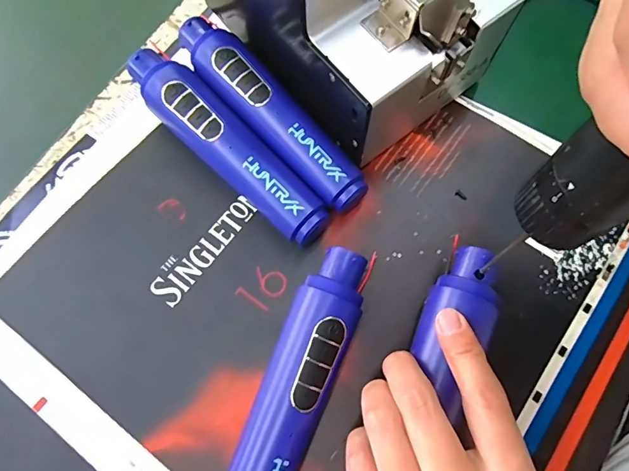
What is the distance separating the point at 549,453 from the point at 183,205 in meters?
0.273

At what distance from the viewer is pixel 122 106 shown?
0.324 metres

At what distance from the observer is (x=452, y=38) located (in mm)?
238

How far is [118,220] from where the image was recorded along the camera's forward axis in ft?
0.962

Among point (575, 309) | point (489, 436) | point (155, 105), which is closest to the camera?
point (489, 436)

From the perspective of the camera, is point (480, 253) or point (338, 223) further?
point (338, 223)

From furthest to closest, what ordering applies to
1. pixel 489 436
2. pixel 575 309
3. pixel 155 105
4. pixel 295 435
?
pixel 155 105 > pixel 575 309 > pixel 295 435 > pixel 489 436

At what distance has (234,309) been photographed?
0.275 metres

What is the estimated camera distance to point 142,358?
0.873 ft

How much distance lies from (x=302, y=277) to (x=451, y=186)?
122 millimetres

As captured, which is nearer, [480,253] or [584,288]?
[480,253]

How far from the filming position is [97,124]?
32.0 centimetres

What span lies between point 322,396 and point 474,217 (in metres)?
0.154

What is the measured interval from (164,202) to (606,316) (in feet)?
0.975

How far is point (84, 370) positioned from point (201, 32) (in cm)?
23.8

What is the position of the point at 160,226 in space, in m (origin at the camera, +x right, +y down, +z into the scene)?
(-0.103, -0.006, 0.291)

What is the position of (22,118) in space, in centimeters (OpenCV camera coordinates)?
(-30.4, -12.3, 45.8)

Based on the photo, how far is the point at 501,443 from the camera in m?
0.178

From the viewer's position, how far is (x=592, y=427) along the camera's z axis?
0.792ft

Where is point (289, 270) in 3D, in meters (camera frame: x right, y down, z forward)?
(-0.016, 0.023, 0.280)

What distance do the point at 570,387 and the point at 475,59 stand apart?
8.68 inches

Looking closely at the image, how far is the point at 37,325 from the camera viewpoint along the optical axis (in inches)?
10.80
